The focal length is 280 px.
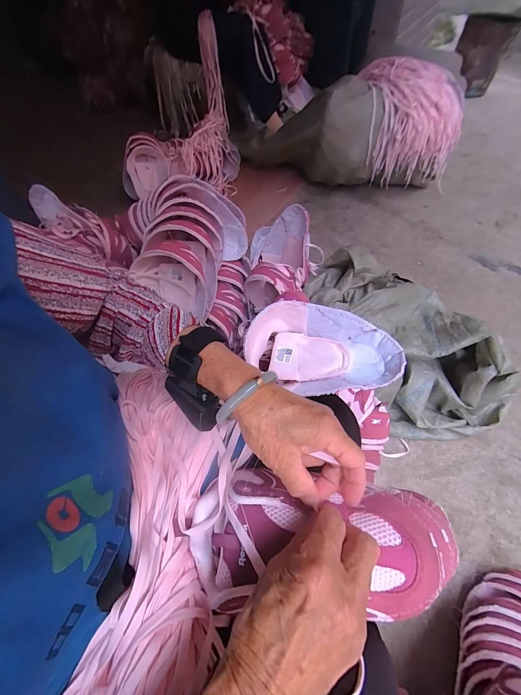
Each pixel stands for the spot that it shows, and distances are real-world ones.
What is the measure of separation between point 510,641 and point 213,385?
68.0cm

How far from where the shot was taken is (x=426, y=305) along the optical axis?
739 mm

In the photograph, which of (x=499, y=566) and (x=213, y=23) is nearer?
(x=499, y=566)

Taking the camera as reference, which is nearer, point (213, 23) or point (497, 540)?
point (497, 540)

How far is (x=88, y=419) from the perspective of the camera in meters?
0.24

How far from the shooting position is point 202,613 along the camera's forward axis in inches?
9.67

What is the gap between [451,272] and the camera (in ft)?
3.35

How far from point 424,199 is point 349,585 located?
1487 mm

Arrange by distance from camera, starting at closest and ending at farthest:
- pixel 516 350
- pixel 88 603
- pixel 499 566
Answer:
pixel 88 603 → pixel 499 566 → pixel 516 350

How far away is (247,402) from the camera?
0.23 meters

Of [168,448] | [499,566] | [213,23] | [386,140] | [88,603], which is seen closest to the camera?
[88,603]

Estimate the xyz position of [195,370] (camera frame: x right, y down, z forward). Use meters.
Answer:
(-0.059, 0.021, 0.255)

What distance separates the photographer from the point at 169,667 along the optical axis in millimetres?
223

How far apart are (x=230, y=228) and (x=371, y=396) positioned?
497 millimetres

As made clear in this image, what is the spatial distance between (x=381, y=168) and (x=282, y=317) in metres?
1.05

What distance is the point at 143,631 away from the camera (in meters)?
0.23

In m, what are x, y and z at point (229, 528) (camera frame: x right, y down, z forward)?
(-0.028, 0.165, 0.257)

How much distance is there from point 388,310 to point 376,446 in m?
0.32

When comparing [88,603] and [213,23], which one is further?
[213,23]

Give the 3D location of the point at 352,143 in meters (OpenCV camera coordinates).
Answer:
(0.338, -0.752, 1.039)

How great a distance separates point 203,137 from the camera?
1225mm

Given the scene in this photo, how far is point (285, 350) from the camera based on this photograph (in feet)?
1.44

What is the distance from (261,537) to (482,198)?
1611mm
